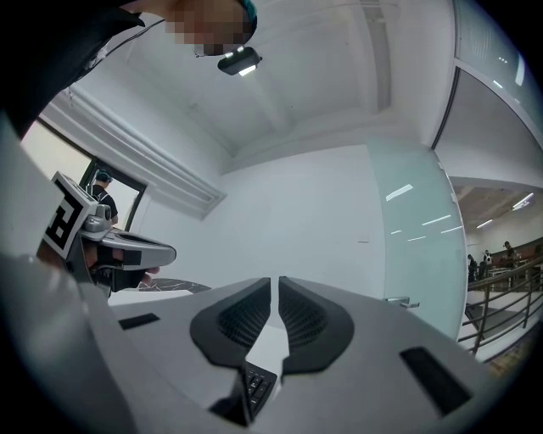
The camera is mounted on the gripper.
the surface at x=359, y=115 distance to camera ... 146 centimetres.
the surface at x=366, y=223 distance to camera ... 95 centimetres.
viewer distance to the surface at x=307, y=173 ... 140 centimetres.
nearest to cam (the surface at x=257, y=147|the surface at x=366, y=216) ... The surface at x=366, y=216.
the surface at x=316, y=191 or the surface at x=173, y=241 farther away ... The surface at x=173, y=241.
